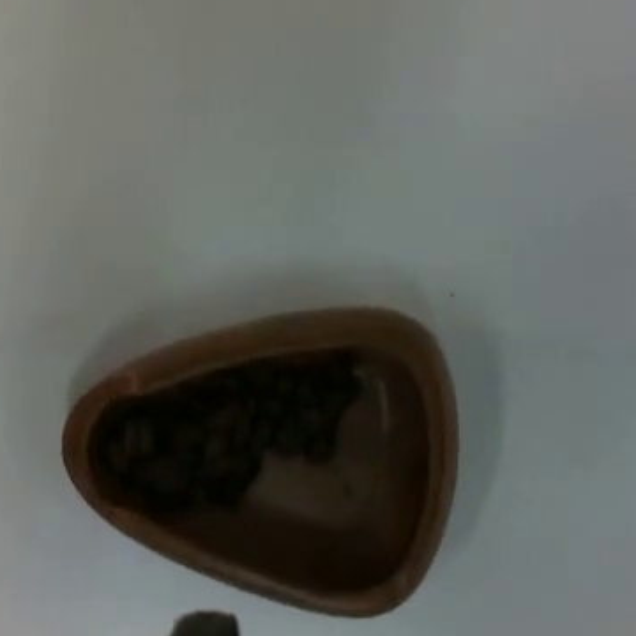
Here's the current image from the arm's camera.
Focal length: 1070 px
Query: How wide do my fingers need to spread to hold the bowl (centimeters)? No need to be exact.
Result: Roughly 10 centimetres.
Query: distance camera the bowl
In centimeters, please. No need to be exact.
Result: Roughly 28 centimetres.
